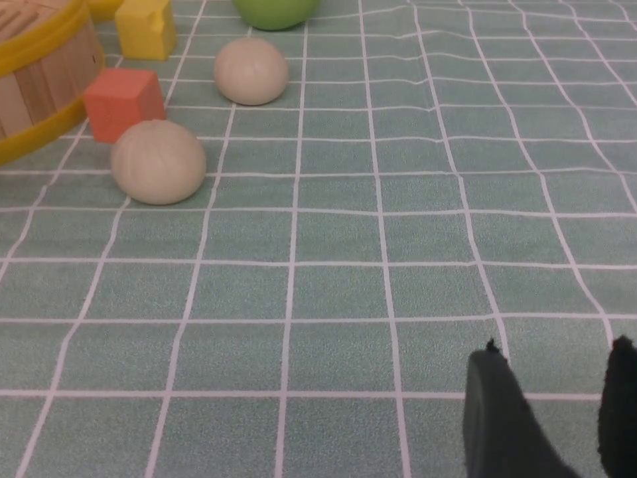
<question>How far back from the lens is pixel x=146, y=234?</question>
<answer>Along the camera's viewing axis, pixel x=146, y=234 is 32.8 centimetres out.</answer>
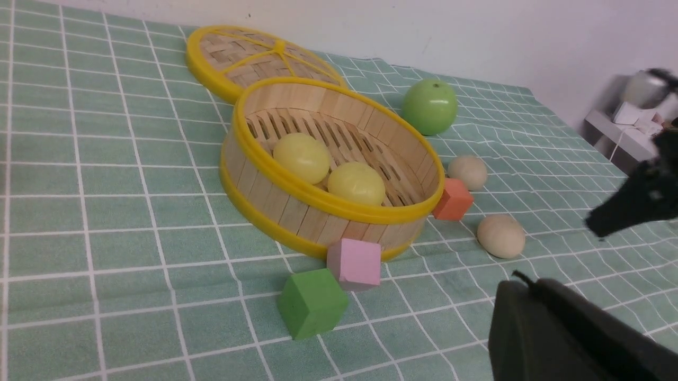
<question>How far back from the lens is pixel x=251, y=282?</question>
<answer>Along the camera's viewing axis, pixel x=251, y=282 is 37.4 centimetres out.</answer>
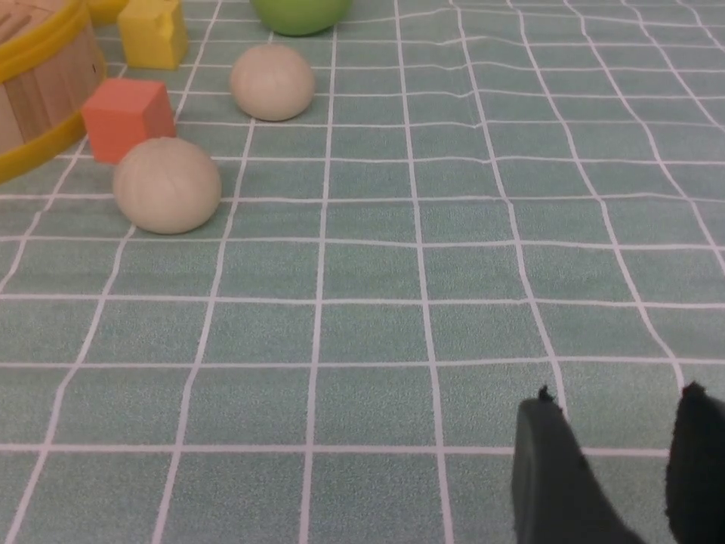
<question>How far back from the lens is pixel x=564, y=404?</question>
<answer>Along the camera's viewing axis, pixel x=564, y=404 is 26.3 centimetres out.</answer>
